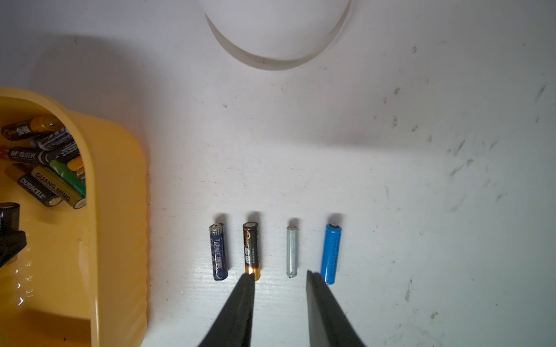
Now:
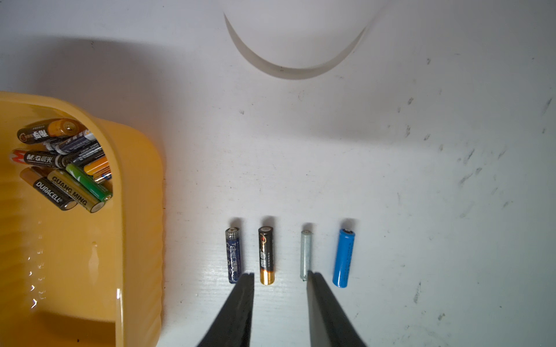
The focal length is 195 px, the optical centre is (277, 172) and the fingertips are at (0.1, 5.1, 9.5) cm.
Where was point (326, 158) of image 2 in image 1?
[311, 151]
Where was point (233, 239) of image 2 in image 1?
[217, 235]
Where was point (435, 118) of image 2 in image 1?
[423, 108]
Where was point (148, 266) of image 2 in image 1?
[129, 262]
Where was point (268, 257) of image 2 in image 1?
[252, 253]
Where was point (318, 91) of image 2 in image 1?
[302, 83]
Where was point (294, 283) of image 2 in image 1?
[282, 281]
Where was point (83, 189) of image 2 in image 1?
[67, 185]
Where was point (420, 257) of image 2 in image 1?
[411, 253]
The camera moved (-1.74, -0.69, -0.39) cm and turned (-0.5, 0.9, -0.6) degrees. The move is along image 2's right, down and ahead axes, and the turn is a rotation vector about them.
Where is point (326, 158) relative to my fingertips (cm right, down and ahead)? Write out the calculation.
Match in image 1: (311, 151)
Lens distortion: small
Without the rotation = (311, 151) rotated by (0.5, -0.9, 0.6) degrees = (308, 150)
Shift in x = 308 - 326 = -18 px
Pixels from centre = 308 - 277 = 31 px
Depth = (focal length * move right - pixels from centre * move ahead) / shift = (195 * (-1.74) - 31 * (-0.39)) / (-18) = (-339.3 - (-12.09)) / (-18) = -327.21 / (-18) = 18.2 cm
Right of the camera = (x - centre x) * depth / focal length = (326 - 277) * 18.2 / 195 = 4.6 cm
Down from the camera = (y - centre y) * depth / focal length = (158 - 172) * 18.2 / 195 = -1.3 cm
From the fingertips = (right, down, depth) - fingertips = (4.6, -1.3, 18.2) - (0.1, 5.1, 9.5) = (4.5, -6.4, 8.7) cm
Between the fingers? no
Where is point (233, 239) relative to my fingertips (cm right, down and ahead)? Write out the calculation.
Match in image 1: (217, 235)
Lens distortion: small
Without the rotation = (217, 235) rotated by (0.5, -0.9, 0.6) degrees = (213, 233)
Shift in x = 213 - 233 = -20 px
Pixels from centre = 213 - 277 = -64 px
Depth = (focal length * move right - pixels from centre * move ahead) / shift = (195 * (-1.74) - (-64) * (-0.39)) / (-20) = (-339.3 - 24.96) / (-20) = -364.26 / (-20) = 18.2 cm
Right of the camera: about -4.1 cm
Down from the camera: about 5.9 cm
From the fingertips = (right, down, depth) - fingertips = (-4.1, 5.9, 18.2) - (0.1, 5.1, 9.5) = (-4.2, 0.8, 8.7) cm
Between the fingers? no
